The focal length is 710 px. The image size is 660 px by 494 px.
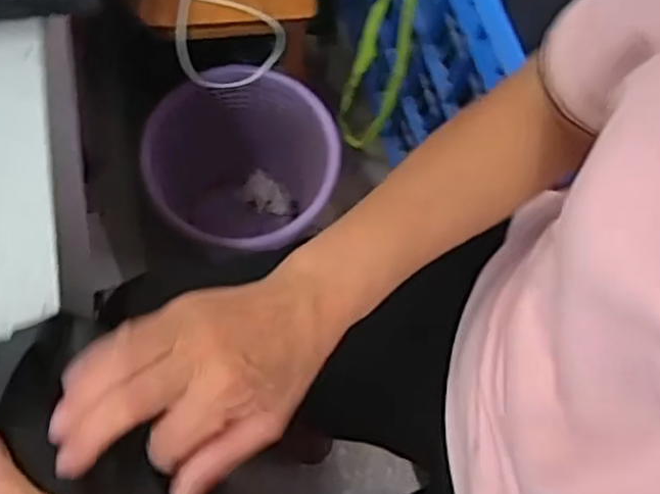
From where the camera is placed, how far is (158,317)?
1.290 feet

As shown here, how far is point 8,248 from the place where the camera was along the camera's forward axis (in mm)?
466

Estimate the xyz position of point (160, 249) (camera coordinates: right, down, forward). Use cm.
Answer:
(-24.8, 0.1, 102.2)

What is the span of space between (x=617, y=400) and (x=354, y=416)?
311 millimetres

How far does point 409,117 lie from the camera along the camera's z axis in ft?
3.48

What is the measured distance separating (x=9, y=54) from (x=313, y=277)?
27.8 cm

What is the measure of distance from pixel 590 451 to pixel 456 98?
60.9cm

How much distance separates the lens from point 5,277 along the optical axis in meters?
0.46

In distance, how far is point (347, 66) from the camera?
1371 mm

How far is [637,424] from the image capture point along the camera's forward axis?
30.1 cm

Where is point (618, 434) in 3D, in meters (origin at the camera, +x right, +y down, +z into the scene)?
(0.110, 0.070, 0.312)

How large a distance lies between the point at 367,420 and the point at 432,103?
49.1 cm

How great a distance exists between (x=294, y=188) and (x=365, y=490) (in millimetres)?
482

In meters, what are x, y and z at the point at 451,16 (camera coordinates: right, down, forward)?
(0.139, -0.273, 0.828)

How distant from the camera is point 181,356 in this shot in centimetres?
37.1

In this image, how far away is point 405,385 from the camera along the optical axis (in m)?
0.61

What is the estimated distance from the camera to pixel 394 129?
1.13 meters
